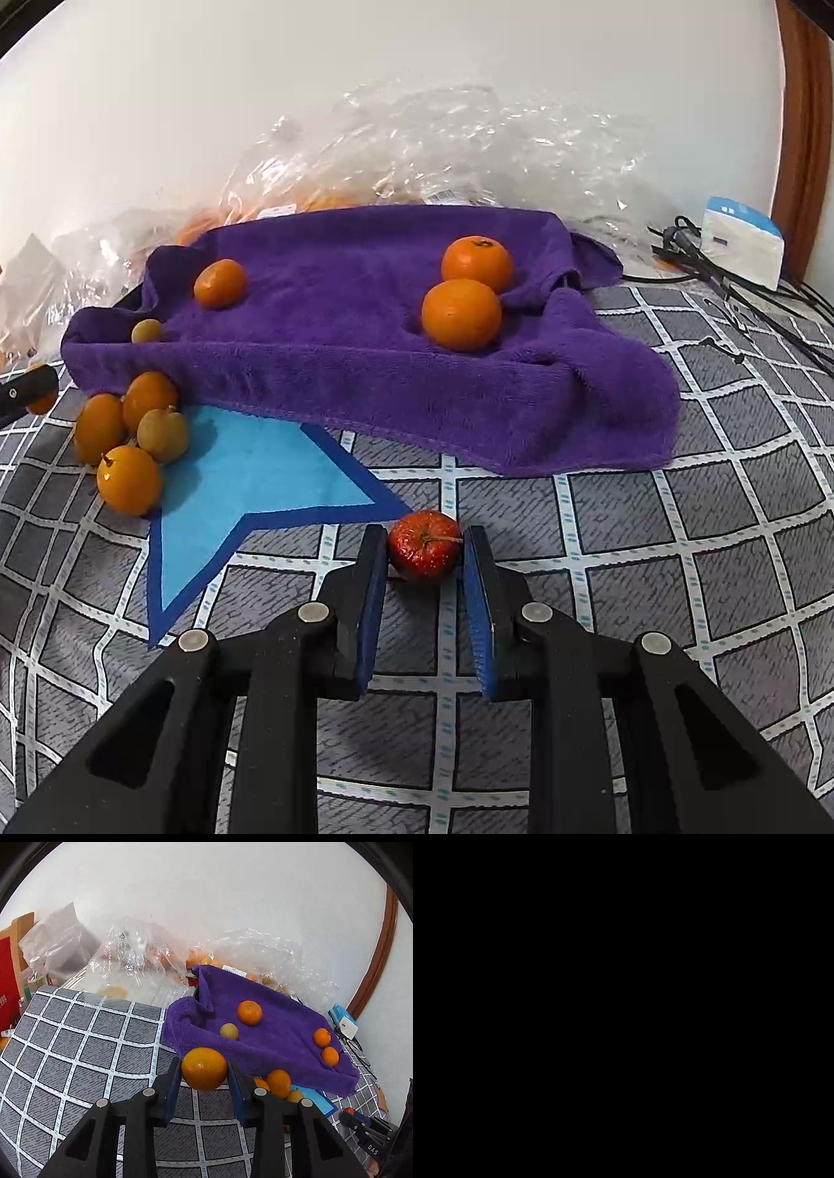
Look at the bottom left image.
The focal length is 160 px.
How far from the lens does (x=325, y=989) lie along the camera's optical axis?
0.386 metres

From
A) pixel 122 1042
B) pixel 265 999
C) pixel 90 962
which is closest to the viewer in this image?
pixel 122 1042

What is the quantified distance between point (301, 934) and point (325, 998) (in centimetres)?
21.9

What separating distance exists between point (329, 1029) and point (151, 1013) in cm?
39.0

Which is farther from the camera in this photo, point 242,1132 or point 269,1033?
point 269,1033

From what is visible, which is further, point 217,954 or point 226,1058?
point 217,954

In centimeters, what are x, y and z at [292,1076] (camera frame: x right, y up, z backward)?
(11.2, -7.0, -17.0)

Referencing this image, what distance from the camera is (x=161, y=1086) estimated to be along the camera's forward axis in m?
0.080

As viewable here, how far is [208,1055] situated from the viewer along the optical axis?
0.359 ft

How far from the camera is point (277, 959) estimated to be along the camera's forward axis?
0.383 meters

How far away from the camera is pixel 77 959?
0.310 meters

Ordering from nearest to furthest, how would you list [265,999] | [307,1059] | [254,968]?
1. [307,1059]
2. [265,999]
3. [254,968]

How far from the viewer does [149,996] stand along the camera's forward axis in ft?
0.768

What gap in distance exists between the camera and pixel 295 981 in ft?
1.261

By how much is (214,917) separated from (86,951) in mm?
381

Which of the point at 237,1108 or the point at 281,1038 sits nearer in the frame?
the point at 237,1108

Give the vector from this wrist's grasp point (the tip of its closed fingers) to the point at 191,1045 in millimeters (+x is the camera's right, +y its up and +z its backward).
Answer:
(-12, 11, -24)

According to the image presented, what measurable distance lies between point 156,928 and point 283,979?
334 mm

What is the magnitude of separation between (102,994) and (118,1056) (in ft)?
0.346

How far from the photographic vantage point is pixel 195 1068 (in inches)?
4.06

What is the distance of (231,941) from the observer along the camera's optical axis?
0.348 m

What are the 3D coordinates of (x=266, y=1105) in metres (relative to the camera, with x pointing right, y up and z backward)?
(0.029, -0.040, -0.064)

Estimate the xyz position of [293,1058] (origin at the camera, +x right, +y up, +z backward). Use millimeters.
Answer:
(142, -58, -217)

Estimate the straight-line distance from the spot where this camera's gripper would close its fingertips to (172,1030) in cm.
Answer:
4.8

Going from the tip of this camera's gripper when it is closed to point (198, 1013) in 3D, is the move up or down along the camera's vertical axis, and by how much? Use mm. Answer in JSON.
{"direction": "up", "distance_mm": 43}

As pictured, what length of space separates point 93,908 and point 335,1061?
728 mm

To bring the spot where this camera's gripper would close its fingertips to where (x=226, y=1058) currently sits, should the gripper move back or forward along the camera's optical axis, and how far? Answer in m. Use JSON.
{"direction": "forward", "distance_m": 0.029}
